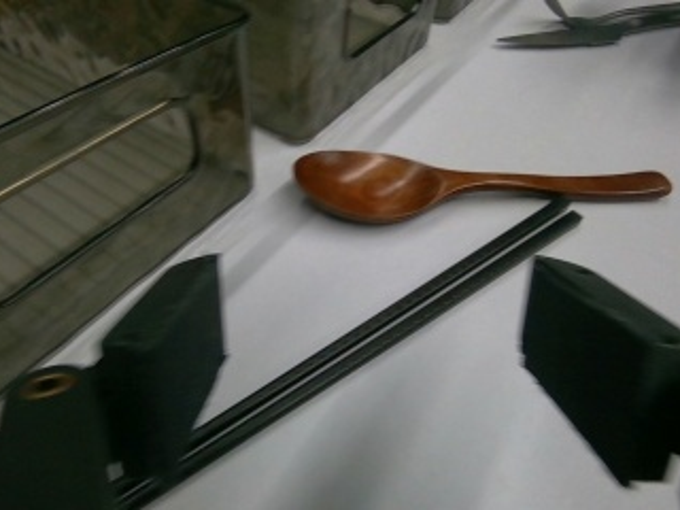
Can you see whether the brown wooden spoon at (394, 185) or the point at (451, 28) is farther from the camera? -> point at (451, 28)
What's the camera depth reading for the point at (81, 228) (mm)? -> 185
Guess how far the point at (262, 372) is from the lens. Answer in mm. -> 158
What is the distance between the camera and the point at (20, 370) (mm)? -> 145
Okay, the point at (298, 245) versus the point at (632, 419): which one's closer to the camera? -> point at (632, 419)
Tell me if the point at (661, 243) is beyond 110 mm from the camera. -> yes
